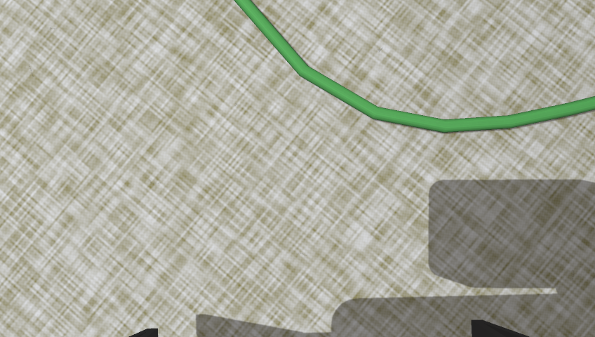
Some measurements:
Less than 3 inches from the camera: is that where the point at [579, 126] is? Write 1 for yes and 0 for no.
0
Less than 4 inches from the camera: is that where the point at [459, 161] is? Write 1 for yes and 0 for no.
0
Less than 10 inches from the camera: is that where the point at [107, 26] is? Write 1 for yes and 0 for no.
1
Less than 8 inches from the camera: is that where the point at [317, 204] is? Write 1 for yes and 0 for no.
1
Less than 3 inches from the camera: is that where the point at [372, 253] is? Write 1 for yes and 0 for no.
0
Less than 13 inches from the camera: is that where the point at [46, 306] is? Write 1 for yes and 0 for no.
1
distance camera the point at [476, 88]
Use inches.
In camera coordinates, the point at [476, 88] has a depth of 5.8 inches.
